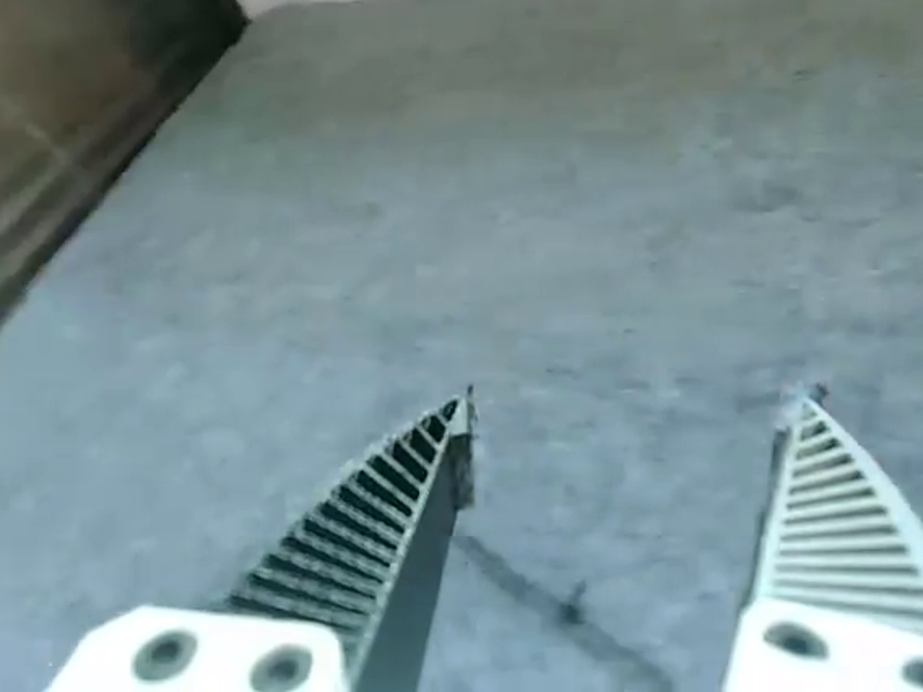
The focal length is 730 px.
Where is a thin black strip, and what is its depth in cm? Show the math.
Pixel: (527, 585)
Endpoints: (554, 625), (585, 583)
Size in pixels = √((585 - 554)² + (625 - 583)²) = 52 px
Physical size ≈ 1.5 cm
Depth = focal length × physical size / size in pixels = 730 × 1.5 / 52 = 21.1 cm
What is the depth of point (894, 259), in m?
0.255
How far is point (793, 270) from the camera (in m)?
0.266
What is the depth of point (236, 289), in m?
0.374
